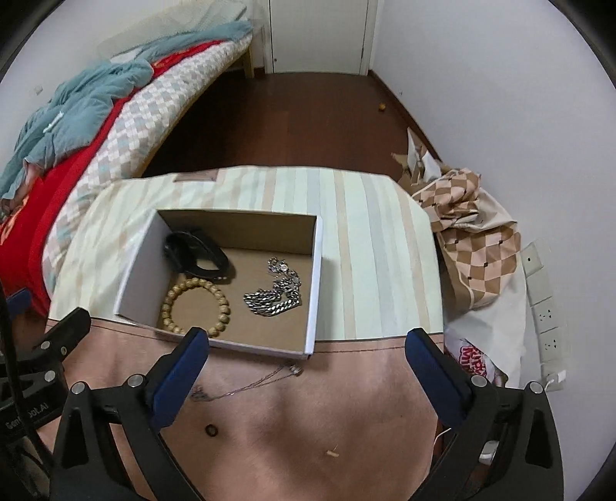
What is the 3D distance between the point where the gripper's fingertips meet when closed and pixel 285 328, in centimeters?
10.8

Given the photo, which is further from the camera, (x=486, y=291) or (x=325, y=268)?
(x=486, y=291)

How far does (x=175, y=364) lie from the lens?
7.0cm

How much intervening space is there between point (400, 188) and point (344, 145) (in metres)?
0.909

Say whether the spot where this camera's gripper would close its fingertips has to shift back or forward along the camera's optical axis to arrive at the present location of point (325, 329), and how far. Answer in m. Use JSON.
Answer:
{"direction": "forward", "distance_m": 0.102}

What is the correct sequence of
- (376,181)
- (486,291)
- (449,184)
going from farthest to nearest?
1. (449,184)
2. (486,291)
3. (376,181)

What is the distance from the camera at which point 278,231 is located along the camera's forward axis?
0.762ft

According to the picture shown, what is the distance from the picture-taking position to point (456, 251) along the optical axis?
56.8cm

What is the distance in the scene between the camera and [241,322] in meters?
0.231

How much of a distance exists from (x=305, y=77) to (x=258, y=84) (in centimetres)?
41.1

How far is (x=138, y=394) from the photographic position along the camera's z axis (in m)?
0.052

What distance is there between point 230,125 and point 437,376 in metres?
1.462

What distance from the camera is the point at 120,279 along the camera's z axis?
0.235 metres

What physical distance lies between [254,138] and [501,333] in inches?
51.89

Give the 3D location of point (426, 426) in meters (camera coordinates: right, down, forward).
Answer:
(0.125, 0.172, 0.181)

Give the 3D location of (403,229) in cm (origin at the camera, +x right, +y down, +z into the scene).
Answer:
(12.0, -4.0, 28.0)

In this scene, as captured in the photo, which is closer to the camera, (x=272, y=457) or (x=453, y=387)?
(x=453, y=387)

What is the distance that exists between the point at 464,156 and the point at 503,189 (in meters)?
0.271

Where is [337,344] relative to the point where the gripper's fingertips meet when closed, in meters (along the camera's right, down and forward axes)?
(0.028, 0.045, 0.094)

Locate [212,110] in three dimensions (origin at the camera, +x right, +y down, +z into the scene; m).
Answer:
(-0.650, -1.034, 1.285)

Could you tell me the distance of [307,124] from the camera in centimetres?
116.8

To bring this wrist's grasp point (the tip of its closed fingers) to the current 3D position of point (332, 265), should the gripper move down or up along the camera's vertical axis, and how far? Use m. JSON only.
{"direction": "up", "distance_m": 0.032}

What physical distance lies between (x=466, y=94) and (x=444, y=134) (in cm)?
26.0

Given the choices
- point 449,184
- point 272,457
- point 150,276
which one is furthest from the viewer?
point 449,184

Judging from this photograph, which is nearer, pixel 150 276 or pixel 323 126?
pixel 150 276

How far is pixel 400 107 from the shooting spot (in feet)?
4.068

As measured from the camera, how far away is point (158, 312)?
0.225m
